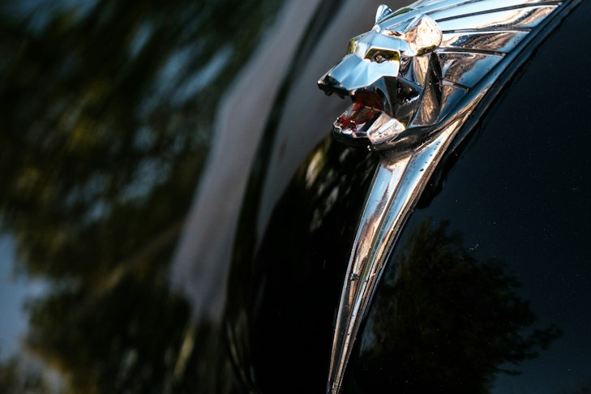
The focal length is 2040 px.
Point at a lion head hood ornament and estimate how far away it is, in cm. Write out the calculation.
Location: (388, 77)
Edge pixels: (355, 140), (421, 14)
Size in pixels = sqrt((421 - 355)**2 + (140 - 14)**2) = 142 px
Real size ~ 4.9 cm
Depth = focal length * real size / size in pixels = 2040 * 4.9 / 142 = 70.4 cm
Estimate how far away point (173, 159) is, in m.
0.961
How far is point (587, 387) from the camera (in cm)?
68.5
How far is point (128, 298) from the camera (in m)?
0.937
